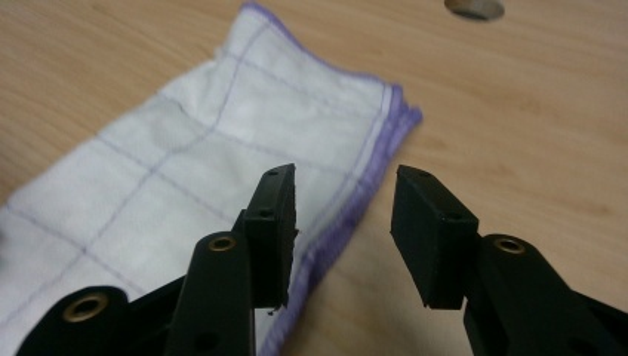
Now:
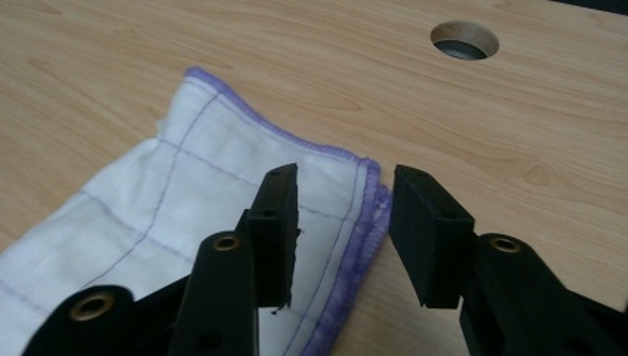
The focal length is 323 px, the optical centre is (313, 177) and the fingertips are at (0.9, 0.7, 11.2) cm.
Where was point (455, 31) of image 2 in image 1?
[466, 2]
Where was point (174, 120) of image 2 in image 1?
[235, 38]
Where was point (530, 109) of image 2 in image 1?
[527, 60]
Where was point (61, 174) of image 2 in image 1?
[127, 90]
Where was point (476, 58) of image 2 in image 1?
[483, 21]
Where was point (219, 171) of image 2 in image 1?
[272, 81]
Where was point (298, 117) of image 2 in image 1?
[332, 51]
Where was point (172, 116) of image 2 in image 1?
[233, 36]
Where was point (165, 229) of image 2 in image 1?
[228, 124]
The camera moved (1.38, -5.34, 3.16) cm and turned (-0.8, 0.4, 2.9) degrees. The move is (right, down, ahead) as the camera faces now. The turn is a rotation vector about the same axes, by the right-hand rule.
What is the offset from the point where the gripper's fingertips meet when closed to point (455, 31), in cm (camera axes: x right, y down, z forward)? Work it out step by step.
In image 1: (466, 2)
Lens distortion: small
With the camera's turn undone = (466, 2) rotated by (0.8, -0.4, -2.9) degrees = (455, -11)
Parallax in y = -11 - 31 = -42 px
Pixels from centre = -11 - 177 = -188 px
Depth = (focal length * move down - pixels from centre * move ahead) / parallax = (323 * (-5.34) - (-188) * 3.16) / (-42) = (-1724.82 - (-594.08)) / (-42) = -1130.74 / (-42) = 26.9 cm
Right of the camera = (x - centre x) * depth / focal length = (455 - 313) * 26.9 / 323 = 11.8 cm
Down from the camera = (y - centre y) * depth / focal length = (31 - 177) * 26.9 / 323 = -12.2 cm
Offset = (right, down, depth) - fingertips = (11.8, -12.2, 26.9) - (0.9, 0.7, 11.2) = (10.9, -12.9, 15.7) cm
Between the fingers? no
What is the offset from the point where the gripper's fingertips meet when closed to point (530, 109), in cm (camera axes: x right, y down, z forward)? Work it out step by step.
In image 1: (527, 60)
Lens distortion: small
With the camera's turn undone = (527, 60) rotated by (0.8, -0.4, -2.9) degrees = (519, 45)
Parallax in y = 45 - 109 = -64 px
Pixels from centre = 45 - 177 = -132 px
Depth = (focal length * move down - pixels from centre * move ahead) / parallax = (323 * (-5.34) - (-132) * 3.16) / (-64) = (-1724.82 - (-417.12)) / (-64) = -1307.7 / (-64) = 20.4 cm
Right of the camera ~ 13.9 cm
Down from the camera ~ -4.4 cm
Offset = (right, down, depth) - fingertips = (13.9, -4.4, 20.4) - (0.9, 0.7, 11.2) = (13.0, -5.1, 9.2) cm
Between the fingers? no
